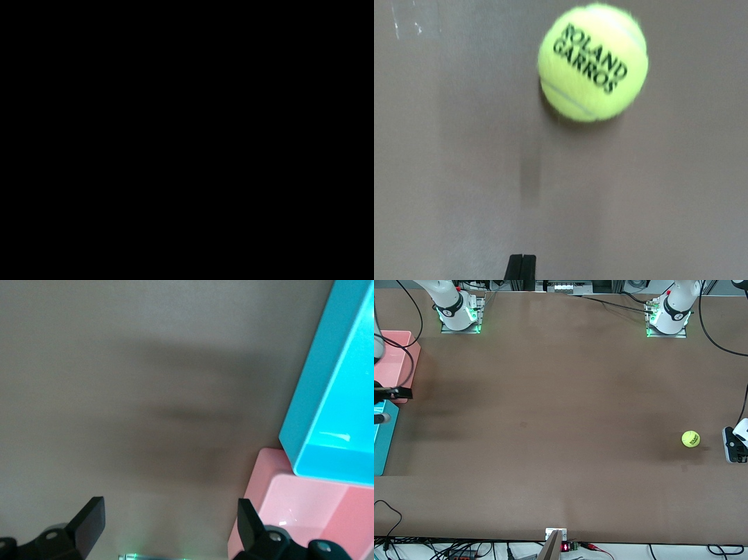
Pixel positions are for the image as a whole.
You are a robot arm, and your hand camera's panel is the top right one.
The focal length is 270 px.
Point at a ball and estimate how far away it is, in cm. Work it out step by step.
Position in the image: (593, 62)
Edges: (538, 70), (647, 54)
Size in pixels = √((647 − 538)² + (70 − 54)²) = 110 px
Actual size ≈ 6.4 cm
Distance = focal length × actual size ÷ size in pixels = 270 × 6.4 ÷ 110 = 15.7 cm
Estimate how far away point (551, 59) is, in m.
0.15
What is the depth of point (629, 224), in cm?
22.7
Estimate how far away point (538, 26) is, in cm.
19.2
